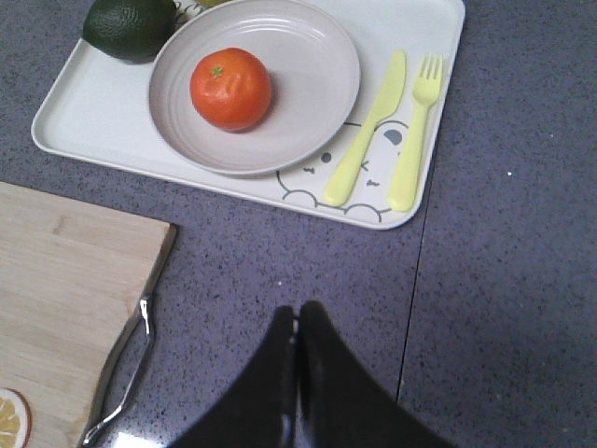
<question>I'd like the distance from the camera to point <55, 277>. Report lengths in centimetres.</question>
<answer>38.1 centimetres</answer>
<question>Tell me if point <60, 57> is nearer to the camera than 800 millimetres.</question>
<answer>yes</answer>
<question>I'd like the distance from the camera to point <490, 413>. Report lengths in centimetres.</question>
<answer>32.0 centimetres</answer>
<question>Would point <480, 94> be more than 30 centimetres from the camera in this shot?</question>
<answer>yes</answer>
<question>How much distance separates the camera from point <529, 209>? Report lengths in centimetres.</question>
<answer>37.3 centimetres</answer>
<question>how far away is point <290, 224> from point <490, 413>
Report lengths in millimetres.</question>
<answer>202 millimetres</answer>
